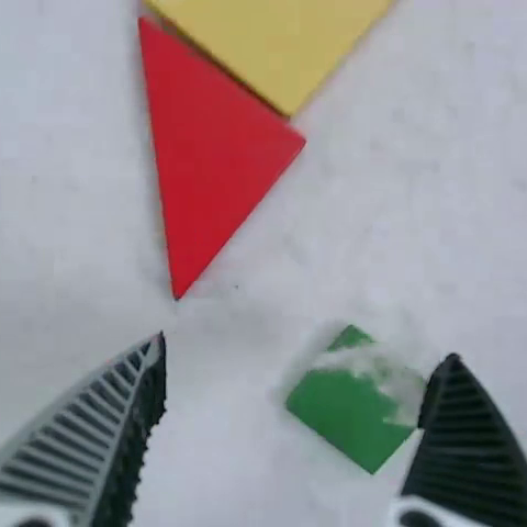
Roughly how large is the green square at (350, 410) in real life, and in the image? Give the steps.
Physical span ≈ 3.4 cm
Edge pixels: (327, 441), (392, 357)
Span in pixels = √((392 − 327)² + (441 − 357)²) = 106 px
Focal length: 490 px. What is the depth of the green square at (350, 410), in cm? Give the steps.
Distance = focal length × physical span / span in pixels = 490 × 3.4 / 106 = 15.7 cm
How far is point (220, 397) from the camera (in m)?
0.170
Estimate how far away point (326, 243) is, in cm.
16.1
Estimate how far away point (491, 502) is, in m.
0.079
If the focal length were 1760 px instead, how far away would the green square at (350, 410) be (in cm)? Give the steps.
Distance = focal length × physical span / span in pixels = 1760 × 3.4 / 106 = 56.5 cm
